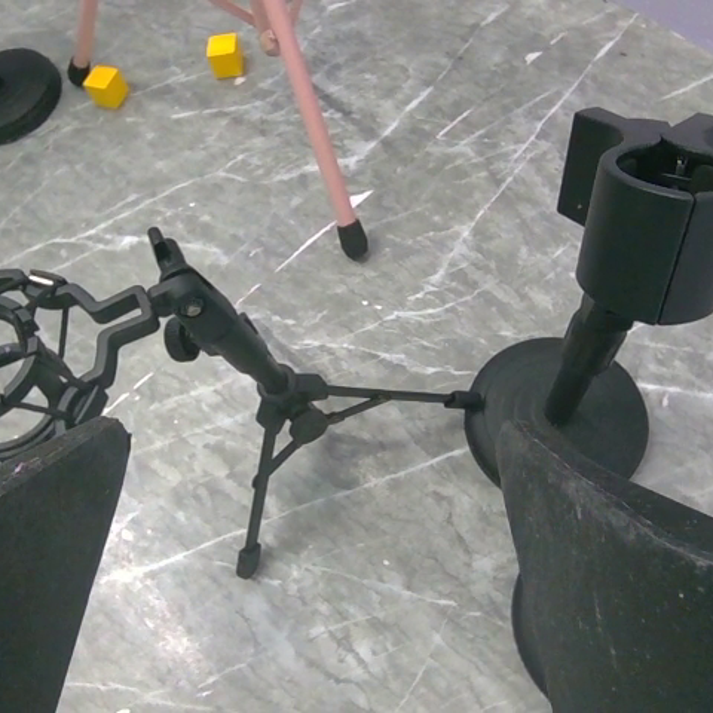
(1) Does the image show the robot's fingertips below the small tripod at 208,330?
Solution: Yes
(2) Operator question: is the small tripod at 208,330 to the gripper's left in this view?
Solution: Yes
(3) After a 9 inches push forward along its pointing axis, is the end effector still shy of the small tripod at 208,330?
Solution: No
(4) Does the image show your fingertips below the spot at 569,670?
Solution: No
